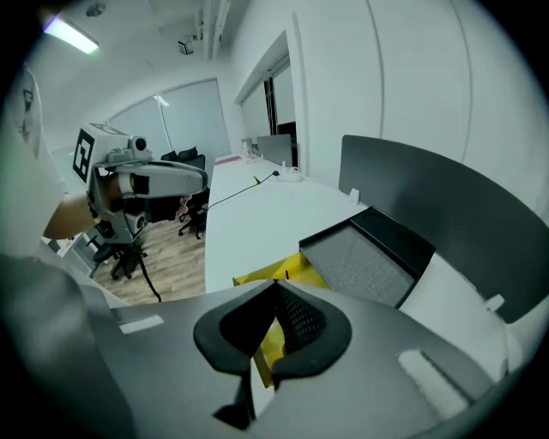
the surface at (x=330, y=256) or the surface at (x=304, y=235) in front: The surface at (x=330, y=256).
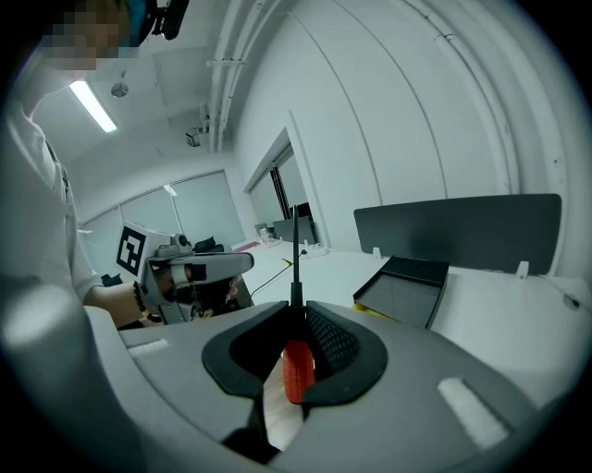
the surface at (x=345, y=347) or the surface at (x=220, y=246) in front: The surface at (x=345, y=347).
